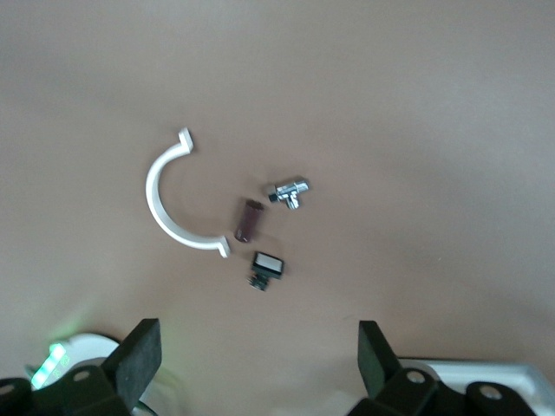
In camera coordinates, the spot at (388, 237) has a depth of 0.525 metres.
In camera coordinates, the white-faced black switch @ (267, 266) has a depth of 0.526 metres.
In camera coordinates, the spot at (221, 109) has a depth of 0.459 metres.
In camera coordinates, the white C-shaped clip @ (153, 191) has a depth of 0.497 metres.
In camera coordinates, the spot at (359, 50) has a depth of 0.421 metres.
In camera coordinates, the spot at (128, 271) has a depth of 0.577 metres.
